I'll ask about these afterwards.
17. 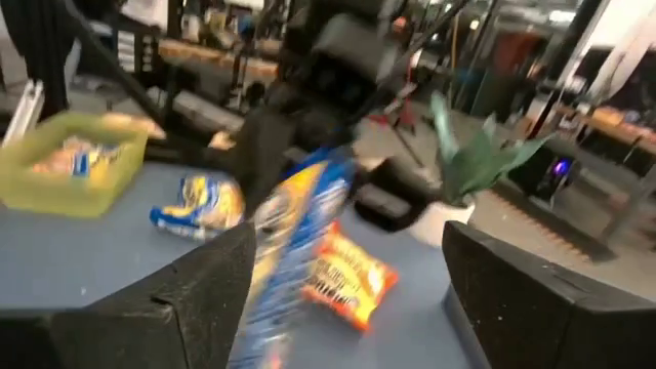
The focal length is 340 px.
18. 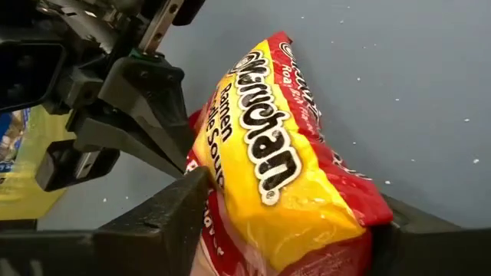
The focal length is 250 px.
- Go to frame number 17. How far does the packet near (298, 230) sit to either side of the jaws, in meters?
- Around 0.021 metres left.
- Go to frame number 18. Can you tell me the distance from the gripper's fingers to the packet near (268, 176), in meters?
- roughly 0.021 metres
